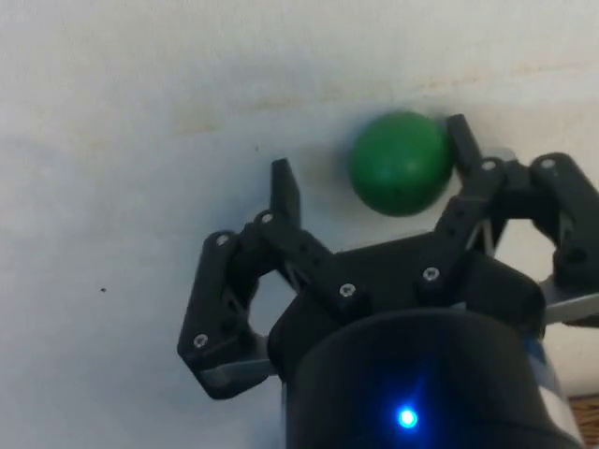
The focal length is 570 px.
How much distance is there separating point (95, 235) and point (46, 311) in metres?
0.067

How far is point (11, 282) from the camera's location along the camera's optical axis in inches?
12.27

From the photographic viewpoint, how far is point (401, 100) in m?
0.240

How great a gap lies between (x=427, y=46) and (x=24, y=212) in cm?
20.5

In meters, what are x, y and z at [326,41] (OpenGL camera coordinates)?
(0.010, 0.077, -0.227)

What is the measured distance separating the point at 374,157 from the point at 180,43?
0.091 m

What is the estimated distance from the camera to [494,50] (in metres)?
0.226

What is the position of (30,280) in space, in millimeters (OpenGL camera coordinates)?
(-146, -25, -310)

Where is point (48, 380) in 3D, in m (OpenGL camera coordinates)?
(-0.157, -0.091, -0.357)

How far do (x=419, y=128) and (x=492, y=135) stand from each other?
0.156 feet

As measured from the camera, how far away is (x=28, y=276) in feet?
1.010

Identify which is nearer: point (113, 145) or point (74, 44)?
point (74, 44)

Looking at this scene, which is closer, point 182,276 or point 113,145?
point 113,145

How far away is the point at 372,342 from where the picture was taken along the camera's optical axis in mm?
117

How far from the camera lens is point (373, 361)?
113mm

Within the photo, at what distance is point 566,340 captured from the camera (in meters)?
0.317

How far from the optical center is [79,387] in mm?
360

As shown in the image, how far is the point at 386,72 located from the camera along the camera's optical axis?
234 mm

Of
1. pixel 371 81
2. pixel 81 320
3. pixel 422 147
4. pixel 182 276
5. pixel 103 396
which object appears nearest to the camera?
pixel 422 147

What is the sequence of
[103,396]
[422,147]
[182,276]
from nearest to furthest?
1. [422,147]
2. [182,276]
3. [103,396]

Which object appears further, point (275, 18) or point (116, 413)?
point (116, 413)

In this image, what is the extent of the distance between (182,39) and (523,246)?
0.185 meters

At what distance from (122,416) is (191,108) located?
227 mm
